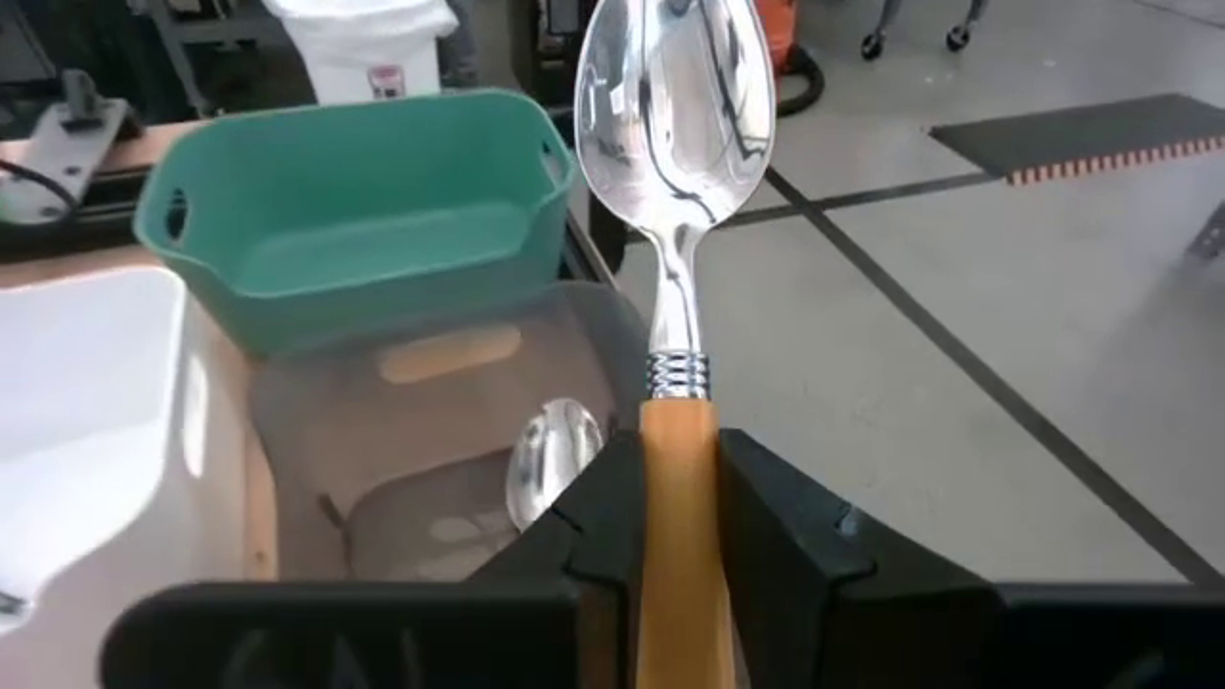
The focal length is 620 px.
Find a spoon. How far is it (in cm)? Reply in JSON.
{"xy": [559, 443], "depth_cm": 25.6}
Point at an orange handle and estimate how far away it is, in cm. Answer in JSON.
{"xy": [686, 657], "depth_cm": 9.0}
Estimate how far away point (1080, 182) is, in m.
2.158
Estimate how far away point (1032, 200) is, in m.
2.068
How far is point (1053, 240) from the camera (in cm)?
190.8
